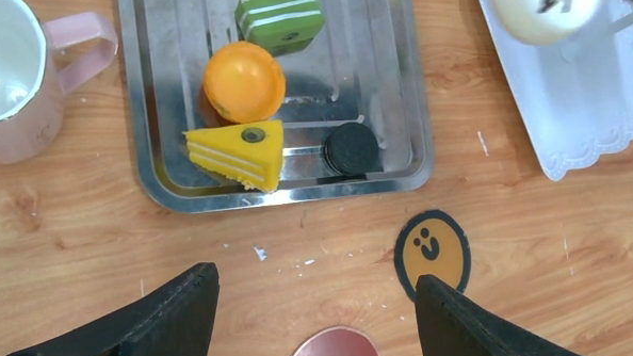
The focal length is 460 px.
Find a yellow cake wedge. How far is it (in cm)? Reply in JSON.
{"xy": [237, 155], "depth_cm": 32.9}
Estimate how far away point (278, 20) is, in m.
0.36
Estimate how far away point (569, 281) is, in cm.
48.6
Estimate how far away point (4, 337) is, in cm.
30.3
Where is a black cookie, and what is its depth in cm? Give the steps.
Pixel: (352, 149)
Endpoints: (325, 161), (376, 140)
Span in pixels = √((376 - 325)² + (161 - 140)²) = 55 px
True span ≈ 4.9 cm
Distance from the camera = focal length · true span / span in pixels = 460 · 4.9 / 55 = 41.0 cm
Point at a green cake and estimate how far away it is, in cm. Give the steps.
Pixel: (281, 16)
Endpoints: (238, 30), (322, 13)
Span in pixels = √((322 - 238)² + (30 - 13)²) = 86 px
True span ≈ 6.9 cm
Distance from the camera = focal length · true span / span in pixels = 460 · 6.9 / 86 = 36.9 cm
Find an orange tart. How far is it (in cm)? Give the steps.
Pixel: (243, 80)
Endpoints: (245, 41), (245, 123)
Span in pixels = 123 - 41 = 82 px
True span ≈ 6.2 cm
Distance from the camera = focal length · true span / span in pixels = 460 · 6.2 / 82 = 34.8 cm
